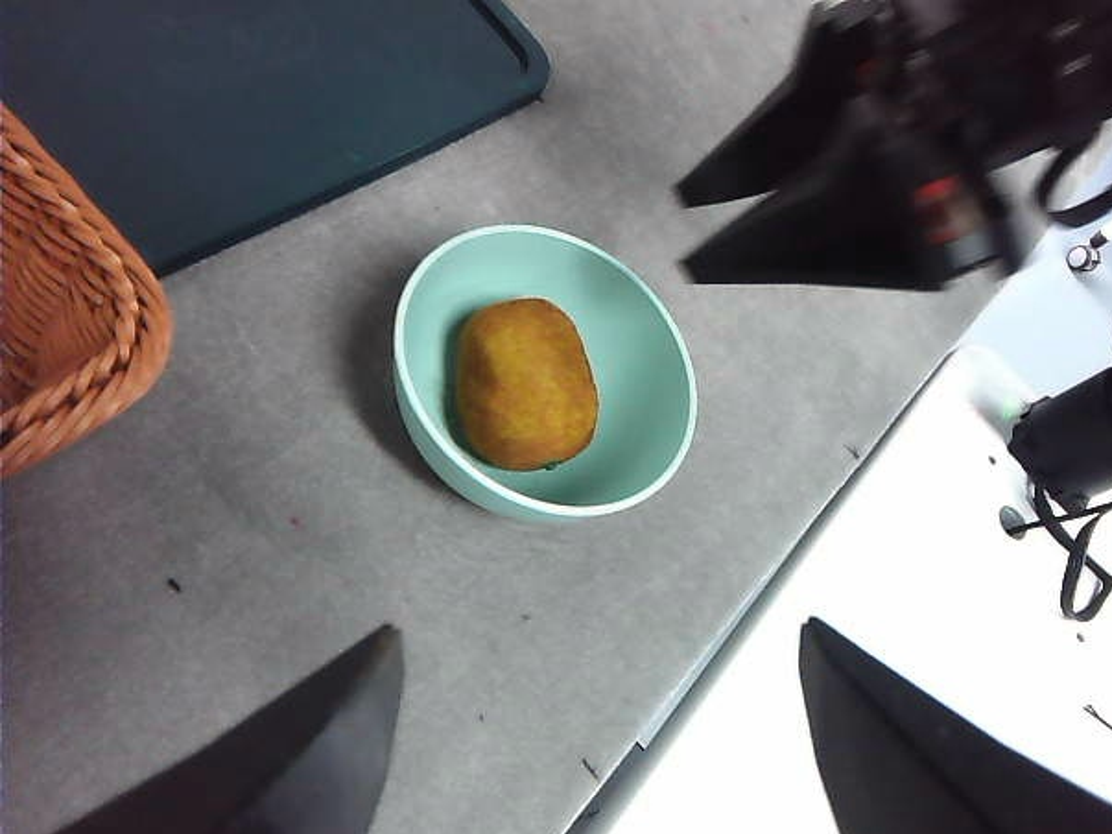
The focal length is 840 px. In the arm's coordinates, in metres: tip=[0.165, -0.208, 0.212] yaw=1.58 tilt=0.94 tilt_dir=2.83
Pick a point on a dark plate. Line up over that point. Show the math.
Dark plate: pixel (240, 93)
Spot straight below the gripper: (381, 804)
Gap right in the image ~ -0.098 m
Gap up in the image ~ 0.272 m
Image right, in the arm's axes = (cos(yaw), sin(yaw)) = (cos(1.58), sin(1.58)) = (-0.009, 1.000)
Image up, in the arm's axes = (-sin(yaw), cos(yaw)) = (-1.000, -0.009)
Move = gap right * image right + gap up * image up = -0.098 * (-0.009, 1.000) + 0.272 * (-1.000, -0.009) = (-0.271, -0.100) m
Target = tip + move = (0.165, -0.208) + (-0.271, -0.100) = (-0.106, -0.308) m
Distance to move = sqrt((-0.271)**2 + (-0.100)**2) = 0.289 m
Lined up before the move (within 0.02 m)? 0.289 >= 0.02, so no
